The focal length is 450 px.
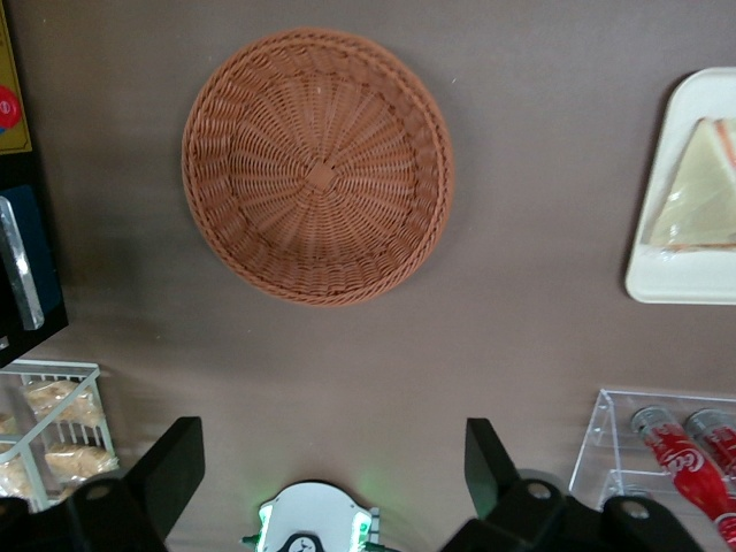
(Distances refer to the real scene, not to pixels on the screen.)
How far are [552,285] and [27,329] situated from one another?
62.7cm

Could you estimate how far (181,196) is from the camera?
0.548 meters

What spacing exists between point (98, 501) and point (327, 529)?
0.644 meters

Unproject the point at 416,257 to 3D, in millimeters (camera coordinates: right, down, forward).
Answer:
(51, -28, 503)

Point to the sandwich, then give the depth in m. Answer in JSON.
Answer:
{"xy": [696, 190], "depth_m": 0.502}

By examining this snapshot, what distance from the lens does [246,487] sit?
0.743 meters

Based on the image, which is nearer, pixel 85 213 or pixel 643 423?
pixel 85 213

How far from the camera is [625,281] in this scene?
55.6 centimetres

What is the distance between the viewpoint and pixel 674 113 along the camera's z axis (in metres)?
0.472

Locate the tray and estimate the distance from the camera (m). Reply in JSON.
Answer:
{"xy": [656, 276], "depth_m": 0.546}

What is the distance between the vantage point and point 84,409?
641 millimetres

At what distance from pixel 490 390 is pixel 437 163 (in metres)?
0.343

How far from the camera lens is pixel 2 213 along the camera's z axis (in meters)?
0.450

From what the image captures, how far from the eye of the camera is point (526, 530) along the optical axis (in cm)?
9.0

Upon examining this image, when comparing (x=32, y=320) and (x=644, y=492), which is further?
(x=644, y=492)

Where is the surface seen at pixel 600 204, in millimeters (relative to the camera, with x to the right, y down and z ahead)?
(270, -92, 522)

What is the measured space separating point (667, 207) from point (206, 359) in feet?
2.058

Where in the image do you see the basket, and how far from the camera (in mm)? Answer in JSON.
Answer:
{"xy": [319, 166], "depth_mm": 507}

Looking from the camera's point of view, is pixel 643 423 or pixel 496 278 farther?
pixel 643 423

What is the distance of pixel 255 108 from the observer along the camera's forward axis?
492 mm
